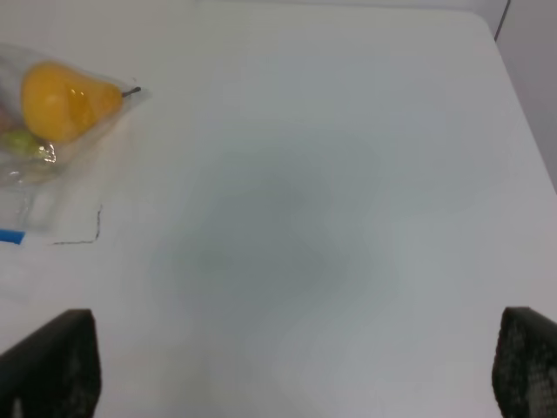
<question>The gripper must shift which way to line up with the pear located at (62, 101), left or right?
Options: right | left</question>
<answer>left</answer>
<question>How far must you still advance to be level with the pear located at (62, 101)?
Options: 23.4 centimeters | 65.6 centimeters | 13.9 centimeters | 39.1 centimeters</question>
<answer>39.1 centimeters</answer>
